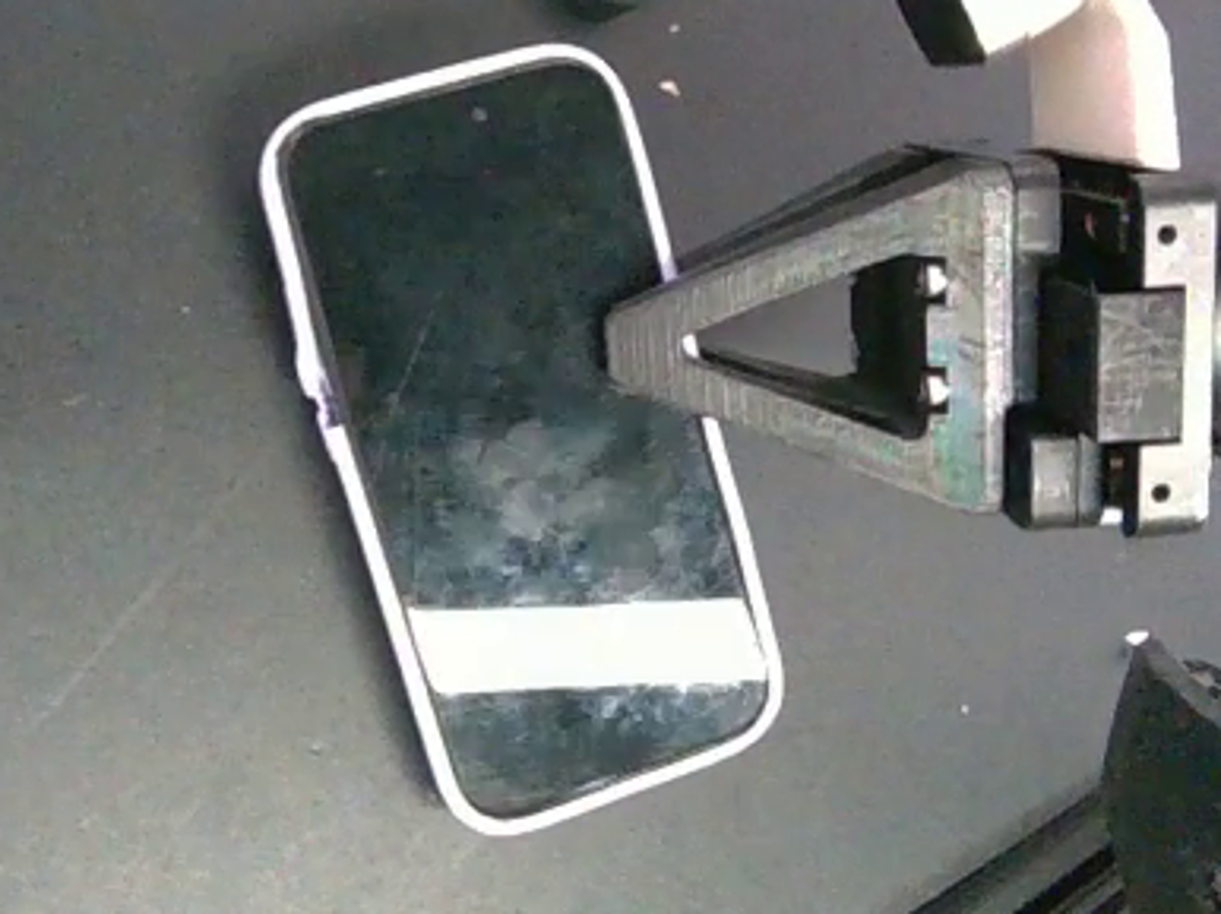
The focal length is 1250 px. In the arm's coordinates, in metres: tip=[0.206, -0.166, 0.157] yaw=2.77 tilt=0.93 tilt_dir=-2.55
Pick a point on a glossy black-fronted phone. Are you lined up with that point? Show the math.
Glossy black-fronted phone: pixel (498, 400)
Going straight down, the gripper lands at: (16, 674)
Gap right in the image ≈ 0.082 m
Gap up in the image ≈ 0.054 m
Image right, in the arm's axes = (cos(yaw), sin(yaw)) = (cos(2.77), sin(2.77)) = (-0.932, 0.363)
Image up, in the arm's axes = (-sin(yaw), cos(yaw)) = (-0.363, -0.932)
Move = gap right × image right + gap up × image up = 0.082 × (-0.932, 0.363) + 0.054 × (-0.363, -0.932) = (-0.096, -0.021) m
New position = tip + move = (0.206, -0.166) + (-0.096, -0.021) = (0.110, -0.187) m
Length of the move = √((-0.096)² + (-0.021)²) = 0.098 m
Lined up (within 0.02 m)? 0.098 ≥ 0.02, so no
